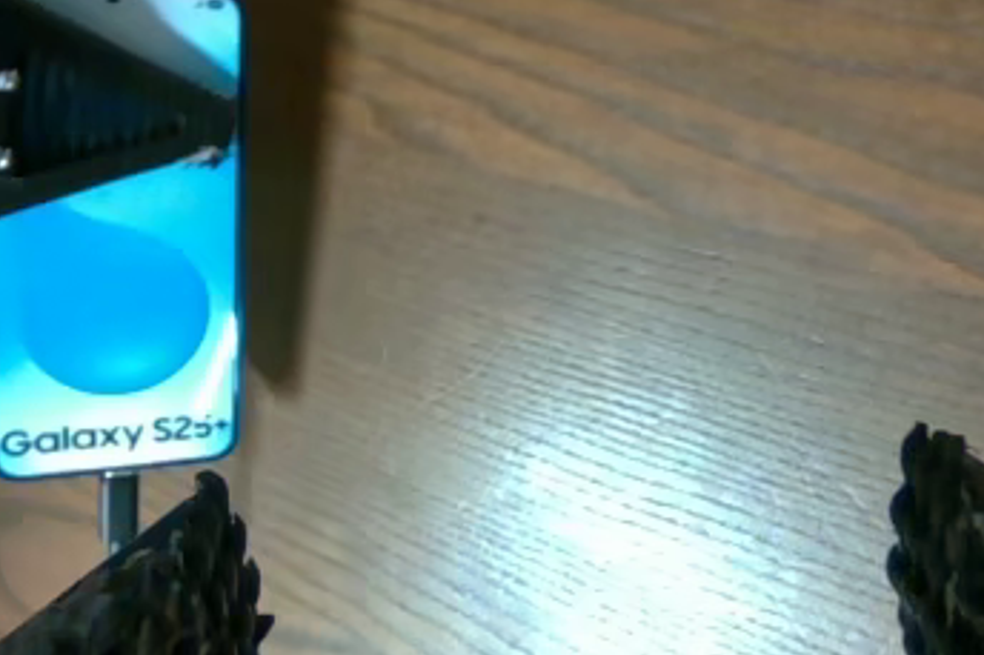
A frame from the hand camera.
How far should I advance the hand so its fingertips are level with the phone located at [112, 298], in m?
approximately 0.177 m
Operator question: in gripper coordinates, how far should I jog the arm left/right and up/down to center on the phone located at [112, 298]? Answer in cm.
13.4 cm left, 7.3 cm down
